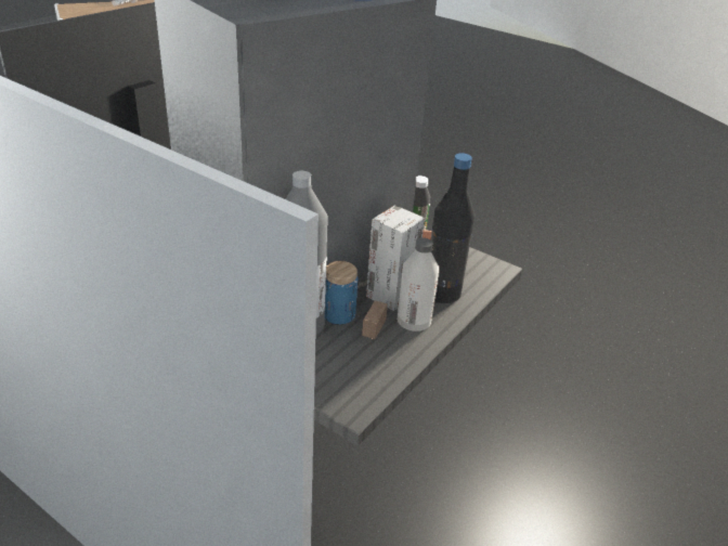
foreground pick, the point at (242, 256) vs the bottle seen at (453, 233): point at (242, 256)
distance from the box seen at (374, 320) to the jar seen at (340, 293) (mm): 79
range the point at (157, 445) to the bottle seen at (453, 233) (mm): 649
Euclidean distance the point at (368, 116) to the point at (209, 18) (mm): 316
the jar seen at (340, 293) range from camera (mm): 1252
